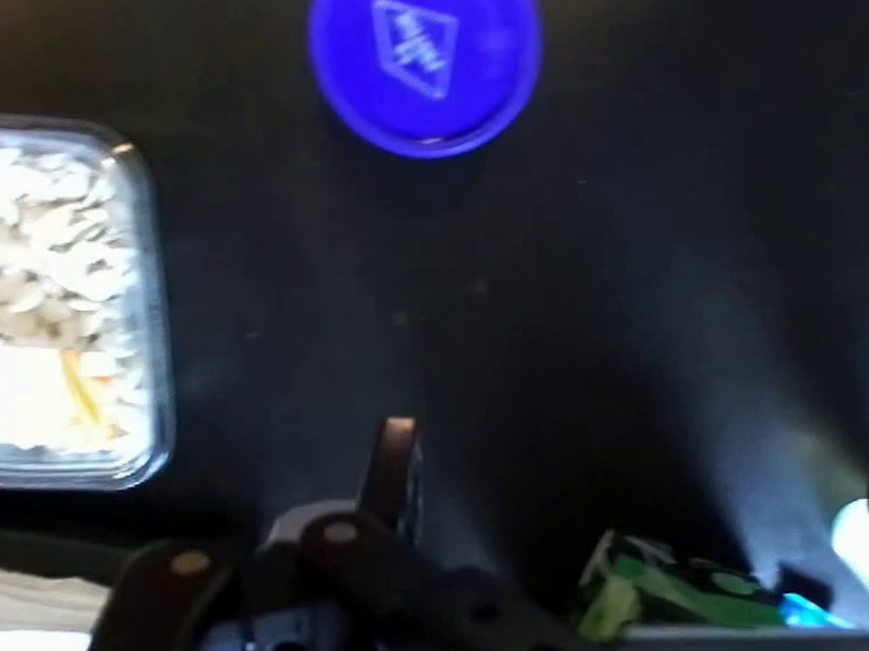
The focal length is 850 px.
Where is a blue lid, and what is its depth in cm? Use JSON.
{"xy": [425, 28], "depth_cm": 42.7}
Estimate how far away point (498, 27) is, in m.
0.421
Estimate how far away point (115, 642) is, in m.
0.093
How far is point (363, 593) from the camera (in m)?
0.102
